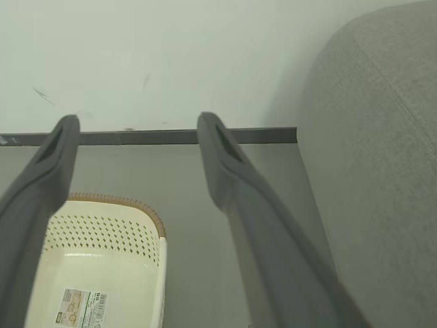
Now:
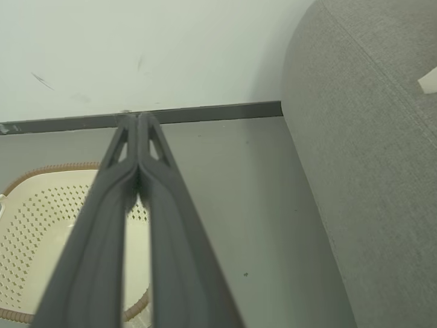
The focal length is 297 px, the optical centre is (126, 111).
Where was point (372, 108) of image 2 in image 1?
[410, 174]
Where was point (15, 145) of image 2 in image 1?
[13, 158]
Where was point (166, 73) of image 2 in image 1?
[172, 93]
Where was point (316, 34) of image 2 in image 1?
[342, 68]
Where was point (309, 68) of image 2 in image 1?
[333, 106]
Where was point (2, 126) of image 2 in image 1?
[0, 137]
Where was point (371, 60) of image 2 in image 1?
[411, 113]
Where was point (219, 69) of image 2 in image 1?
[230, 92]
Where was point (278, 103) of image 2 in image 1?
[293, 130]
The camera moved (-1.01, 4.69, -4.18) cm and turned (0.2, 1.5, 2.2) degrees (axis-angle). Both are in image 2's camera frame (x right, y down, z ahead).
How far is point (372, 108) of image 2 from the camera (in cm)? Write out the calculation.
Same point in image 1: (410, 174)
Lens distortion: too large to triangulate
Depth by eye: about 28.6 cm
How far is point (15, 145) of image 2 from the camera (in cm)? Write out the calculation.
Same point in image 1: (13, 158)
Lens distortion: small
With the camera's turn undone = (13, 158) rotated by (-0.2, -1.5, -2.2) degrees = (6, 164)
Disparity in y = 164 - 145 = 19 px
Pixels from centre = 164 - 111 = 53 px
Depth = (focal length * move down - pixels from centre * move ahead) / disparity = (297 * 4.69 - 53 * (-4.18)) / 19 = (1392.93 - (-221.54)) / 19 = 1614.47 / 19 = 85.0 cm
